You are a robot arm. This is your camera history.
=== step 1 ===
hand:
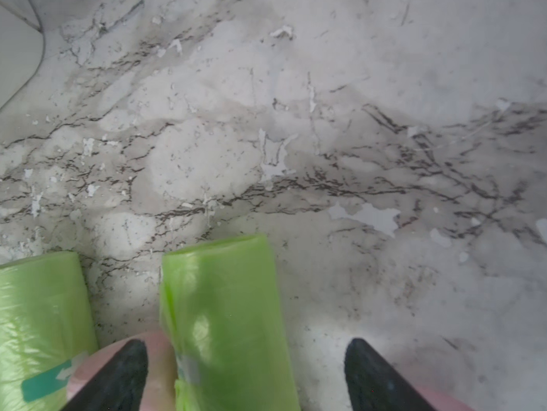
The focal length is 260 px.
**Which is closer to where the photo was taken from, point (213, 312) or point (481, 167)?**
Point (213, 312), it seems.

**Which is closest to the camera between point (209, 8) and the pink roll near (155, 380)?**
The pink roll near (155, 380), I think.

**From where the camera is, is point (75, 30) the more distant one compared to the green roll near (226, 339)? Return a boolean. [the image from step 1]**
true

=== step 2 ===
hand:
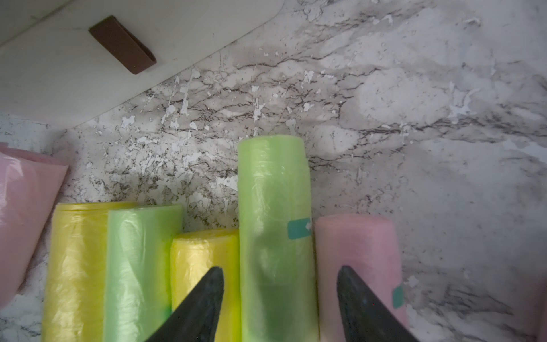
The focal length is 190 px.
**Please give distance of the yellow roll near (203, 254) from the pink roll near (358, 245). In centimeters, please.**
I get 9.4 cm.

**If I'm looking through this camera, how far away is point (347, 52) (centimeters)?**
Its depth is about 16.4 cm.

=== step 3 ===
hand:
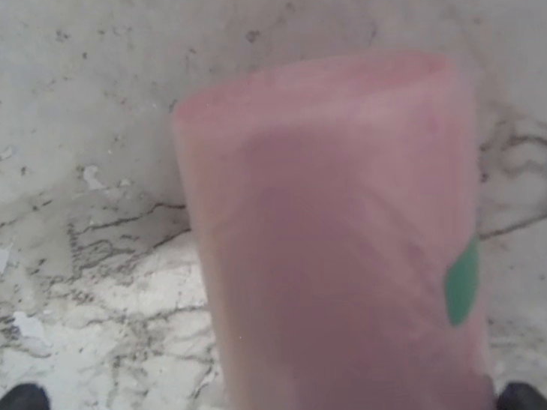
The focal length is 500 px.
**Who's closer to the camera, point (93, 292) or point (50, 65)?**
Point (50, 65) is closest.

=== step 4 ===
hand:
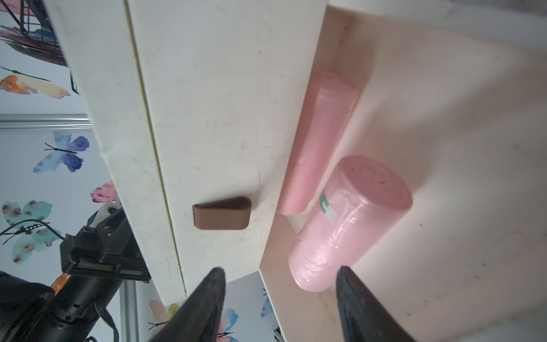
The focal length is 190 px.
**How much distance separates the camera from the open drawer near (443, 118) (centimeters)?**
10.7 cm or so.

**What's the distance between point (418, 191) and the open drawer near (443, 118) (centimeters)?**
I get 4.3 cm.

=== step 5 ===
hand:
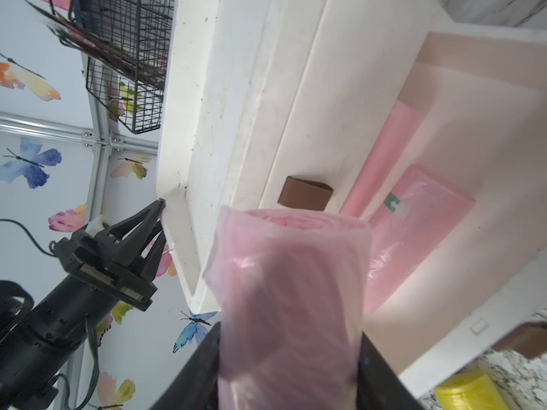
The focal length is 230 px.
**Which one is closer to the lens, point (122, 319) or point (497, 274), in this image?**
Point (497, 274) is the nearer one.

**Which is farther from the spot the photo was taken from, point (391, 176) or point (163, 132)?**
I'd go with point (163, 132).

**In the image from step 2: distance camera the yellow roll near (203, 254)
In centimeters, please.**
Roughly 12.2 cm.

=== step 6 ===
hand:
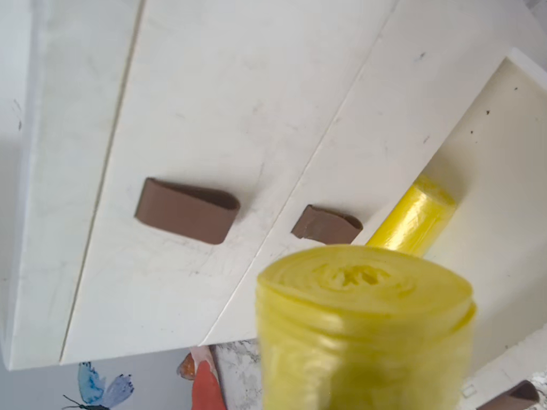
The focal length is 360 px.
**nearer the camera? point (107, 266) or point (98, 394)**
Point (107, 266) sits closer.

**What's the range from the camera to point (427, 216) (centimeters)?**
I'd estimate 23.0 cm.

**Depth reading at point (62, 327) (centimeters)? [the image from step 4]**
Close to 21.1 cm.

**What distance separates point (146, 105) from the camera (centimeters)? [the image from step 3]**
The camera is 11.4 cm from point (146, 105).

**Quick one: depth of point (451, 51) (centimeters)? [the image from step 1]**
Somewhere near 13.8 cm.

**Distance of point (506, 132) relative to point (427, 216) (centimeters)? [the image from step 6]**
I get 8.1 cm.

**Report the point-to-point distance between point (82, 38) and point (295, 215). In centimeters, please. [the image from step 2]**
I'd say 17.4 cm.

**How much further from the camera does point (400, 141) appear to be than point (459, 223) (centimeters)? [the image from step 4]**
By about 2.2 cm.

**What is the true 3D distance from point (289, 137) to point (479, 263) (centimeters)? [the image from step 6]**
approx 17.4 cm

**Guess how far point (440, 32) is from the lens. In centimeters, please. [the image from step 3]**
Approximately 10.3 cm.

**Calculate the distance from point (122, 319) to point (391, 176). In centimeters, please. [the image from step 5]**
I'd say 63.4 cm.

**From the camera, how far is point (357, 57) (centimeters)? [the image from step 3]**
10.5 cm.

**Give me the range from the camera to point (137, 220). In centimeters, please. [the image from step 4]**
10.8 cm from the camera.

